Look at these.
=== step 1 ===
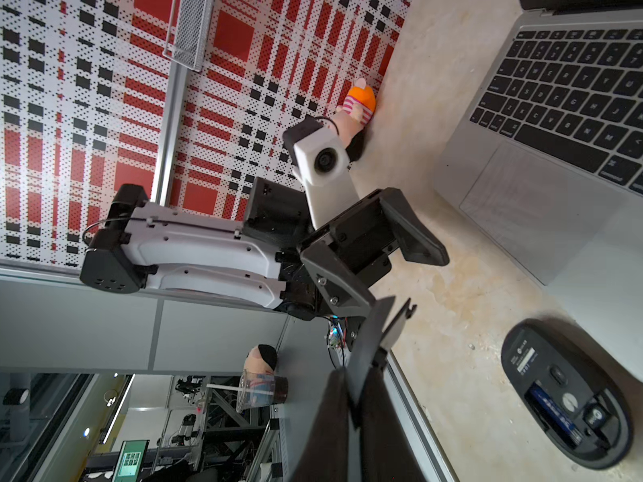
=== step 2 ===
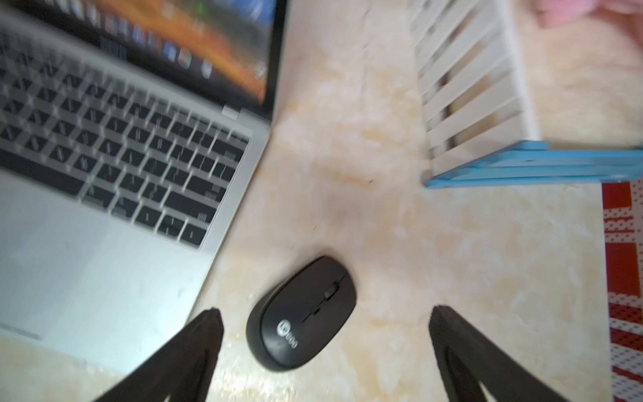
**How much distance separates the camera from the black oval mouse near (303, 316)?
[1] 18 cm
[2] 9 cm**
[1]

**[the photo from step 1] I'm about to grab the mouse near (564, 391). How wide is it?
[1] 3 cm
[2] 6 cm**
[2]

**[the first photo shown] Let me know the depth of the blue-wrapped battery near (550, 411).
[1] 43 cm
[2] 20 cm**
[2]

